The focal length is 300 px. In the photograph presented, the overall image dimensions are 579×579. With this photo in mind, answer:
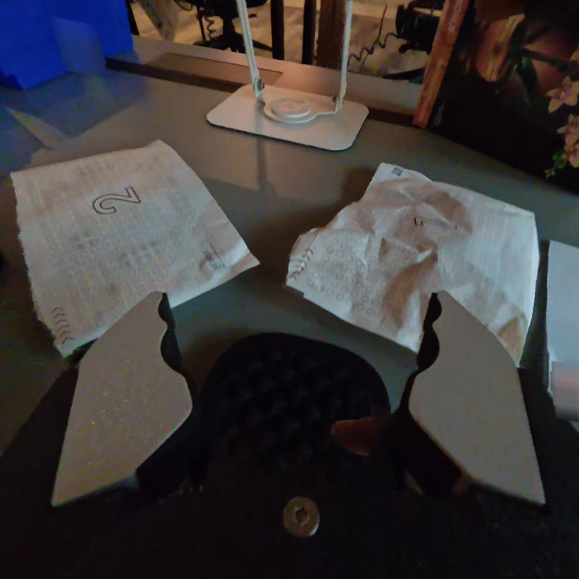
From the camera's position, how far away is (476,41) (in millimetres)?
379

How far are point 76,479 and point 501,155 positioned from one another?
536 millimetres

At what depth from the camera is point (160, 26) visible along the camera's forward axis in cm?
243.7

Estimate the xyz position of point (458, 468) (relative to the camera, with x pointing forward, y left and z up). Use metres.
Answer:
(0.056, -0.034, -0.036)

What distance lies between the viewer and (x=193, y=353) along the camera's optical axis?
0.757 ft

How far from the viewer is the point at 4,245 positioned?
0.303 meters

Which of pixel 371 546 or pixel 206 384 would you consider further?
pixel 206 384

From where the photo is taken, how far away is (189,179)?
1.051 ft

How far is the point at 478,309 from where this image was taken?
215 millimetres

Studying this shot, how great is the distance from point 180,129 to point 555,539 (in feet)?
1.731

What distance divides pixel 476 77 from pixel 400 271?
334mm

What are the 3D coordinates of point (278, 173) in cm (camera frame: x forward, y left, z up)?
(39.0, 1.1, 14.1)

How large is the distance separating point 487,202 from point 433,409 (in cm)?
32.0

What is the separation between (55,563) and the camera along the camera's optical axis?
46 millimetres

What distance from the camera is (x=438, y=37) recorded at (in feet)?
1.355

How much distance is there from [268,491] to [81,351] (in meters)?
0.174

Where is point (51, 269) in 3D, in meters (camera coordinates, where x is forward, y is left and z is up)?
(0.258, 0.192, 0.014)

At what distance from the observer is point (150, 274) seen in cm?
26.2

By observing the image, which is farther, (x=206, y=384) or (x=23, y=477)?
(x=206, y=384)

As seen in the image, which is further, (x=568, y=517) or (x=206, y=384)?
(x=206, y=384)

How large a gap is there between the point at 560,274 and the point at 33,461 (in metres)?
0.388
